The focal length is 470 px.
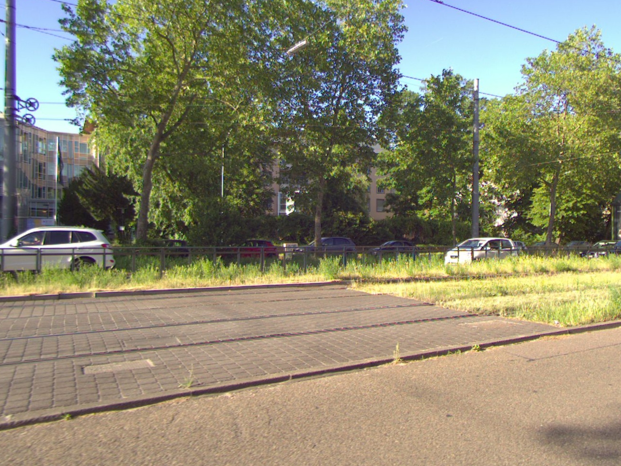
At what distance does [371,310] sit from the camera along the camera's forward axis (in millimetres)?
8203

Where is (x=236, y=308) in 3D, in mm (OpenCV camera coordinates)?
(-1279, 1246, 8163)

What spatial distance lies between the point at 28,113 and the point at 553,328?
21.3 m

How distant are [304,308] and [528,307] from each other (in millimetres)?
3873

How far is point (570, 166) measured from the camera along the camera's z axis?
42494 mm

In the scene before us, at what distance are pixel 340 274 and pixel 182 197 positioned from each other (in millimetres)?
29315

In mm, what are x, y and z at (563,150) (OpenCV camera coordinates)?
(18454, -5788, 33956)

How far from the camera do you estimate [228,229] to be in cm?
2161

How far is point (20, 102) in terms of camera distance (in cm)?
2040

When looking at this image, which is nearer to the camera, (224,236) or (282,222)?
(224,236)

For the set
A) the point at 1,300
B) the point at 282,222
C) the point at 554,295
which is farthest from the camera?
the point at 282,222

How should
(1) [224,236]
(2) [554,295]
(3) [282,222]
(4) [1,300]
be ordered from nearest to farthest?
(4) [1,300] < (2) [554,295] < (1) [224,236] < (3) [282,222]

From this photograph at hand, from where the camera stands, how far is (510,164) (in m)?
35.5

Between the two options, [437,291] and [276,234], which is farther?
[276,234]

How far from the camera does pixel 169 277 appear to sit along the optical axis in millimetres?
11783

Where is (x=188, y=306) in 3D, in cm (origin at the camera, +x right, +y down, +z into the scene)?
(-214, 125, 836)

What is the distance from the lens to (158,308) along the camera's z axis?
26.7ft

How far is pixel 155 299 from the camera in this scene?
368 inches

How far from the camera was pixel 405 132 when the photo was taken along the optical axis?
3584 cm

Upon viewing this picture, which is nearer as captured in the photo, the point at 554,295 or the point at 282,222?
the point at 554,295

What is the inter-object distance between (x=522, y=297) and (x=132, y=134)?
3245 centimetres

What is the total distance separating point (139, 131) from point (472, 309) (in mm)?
32962

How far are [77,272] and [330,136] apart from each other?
19.1 metres
